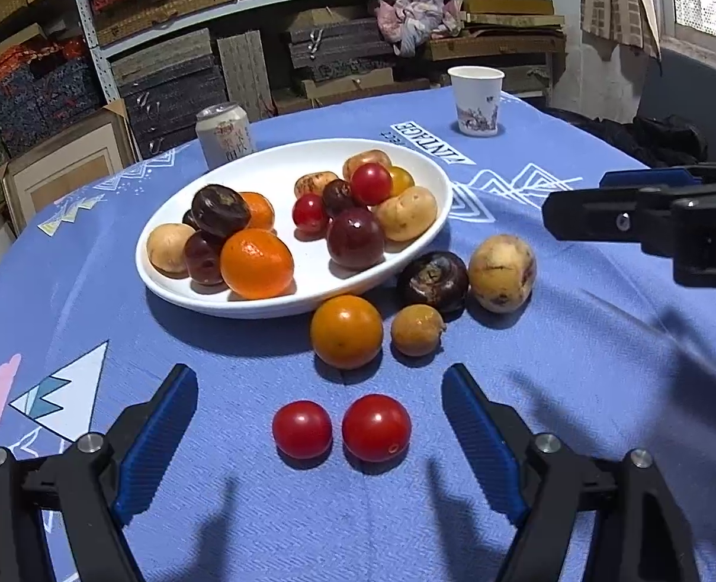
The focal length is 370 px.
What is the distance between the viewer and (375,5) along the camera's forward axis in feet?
3.646

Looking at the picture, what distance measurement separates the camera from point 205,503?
141mm

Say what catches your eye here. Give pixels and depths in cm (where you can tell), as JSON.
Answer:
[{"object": "white oval ceramic plate", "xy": [182, 288]}, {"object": "small tan round fruit", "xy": [417, 329], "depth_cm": 18.4}, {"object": "loose round orange fruit", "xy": [346, 332], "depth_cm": 17.6}, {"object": "dark brown flattened fruit", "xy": [432, 282], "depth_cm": 21.3}, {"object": "pale yellow speckled round fruit", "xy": [502, 273], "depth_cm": 18.8}]

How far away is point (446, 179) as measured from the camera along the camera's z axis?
269mm

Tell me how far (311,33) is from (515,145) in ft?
3.560

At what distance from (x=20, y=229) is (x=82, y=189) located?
3.299ft

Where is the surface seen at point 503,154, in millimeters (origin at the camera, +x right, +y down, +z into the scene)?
(173, -156, 380)

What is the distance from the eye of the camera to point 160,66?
0.995 metres

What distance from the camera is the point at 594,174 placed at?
328 millimetres

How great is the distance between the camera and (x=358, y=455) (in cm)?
14.4

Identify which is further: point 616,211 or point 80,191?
point 80,191

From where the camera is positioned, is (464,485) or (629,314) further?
(629,314)

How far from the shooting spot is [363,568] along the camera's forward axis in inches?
4.61

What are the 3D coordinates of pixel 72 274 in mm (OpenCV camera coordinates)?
(-305, -15, 303)

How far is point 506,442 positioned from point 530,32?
5.638 feet

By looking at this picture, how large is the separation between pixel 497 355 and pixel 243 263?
154 mm

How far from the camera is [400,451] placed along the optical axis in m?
0.146

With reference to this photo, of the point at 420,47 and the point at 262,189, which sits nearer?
the point at 262,189
